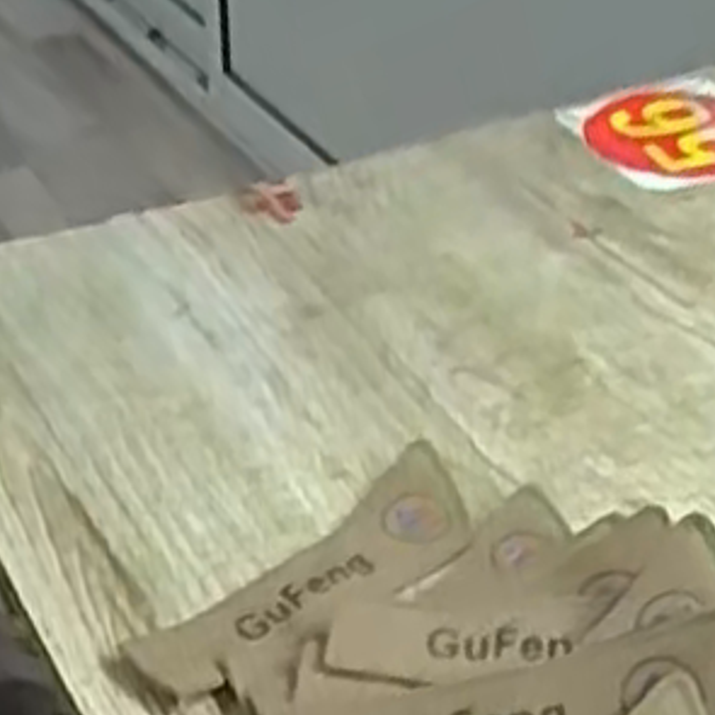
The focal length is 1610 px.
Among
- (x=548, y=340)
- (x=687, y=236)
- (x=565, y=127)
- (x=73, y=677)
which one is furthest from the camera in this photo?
(x=565, y=127)

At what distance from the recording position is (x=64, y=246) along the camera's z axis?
0.817 meters

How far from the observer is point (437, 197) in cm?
85.7

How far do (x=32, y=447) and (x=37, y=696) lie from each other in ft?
0.926

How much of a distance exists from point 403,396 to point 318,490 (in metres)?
0.075

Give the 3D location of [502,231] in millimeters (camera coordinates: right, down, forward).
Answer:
(74, -64, 834)

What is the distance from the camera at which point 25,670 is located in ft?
3.024

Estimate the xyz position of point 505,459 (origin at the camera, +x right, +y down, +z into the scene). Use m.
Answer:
(0.061, 0.042, 0.669)

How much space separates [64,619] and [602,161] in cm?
44.0

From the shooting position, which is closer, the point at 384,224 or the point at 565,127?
the point at 384,224

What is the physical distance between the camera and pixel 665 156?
35.67 inches

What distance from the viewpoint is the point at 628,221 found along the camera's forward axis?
0.842 meters

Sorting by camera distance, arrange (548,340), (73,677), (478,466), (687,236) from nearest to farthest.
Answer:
1. (73,677)
2. (478,466)
3. (548,340)
4. (687,236)

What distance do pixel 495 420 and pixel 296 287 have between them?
5.53 inches

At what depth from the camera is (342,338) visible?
0.743 metres

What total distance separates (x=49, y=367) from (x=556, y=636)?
297 millimetres

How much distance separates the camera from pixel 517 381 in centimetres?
71.0

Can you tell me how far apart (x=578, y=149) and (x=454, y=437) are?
11.24 inches

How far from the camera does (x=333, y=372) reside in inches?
28.49

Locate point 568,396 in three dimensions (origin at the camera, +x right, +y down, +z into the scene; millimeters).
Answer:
(92, 17, 704)

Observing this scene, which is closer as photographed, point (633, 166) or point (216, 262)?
point (216, 262)

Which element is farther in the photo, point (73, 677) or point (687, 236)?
point (687, 236)

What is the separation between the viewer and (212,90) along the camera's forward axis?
8.347ft
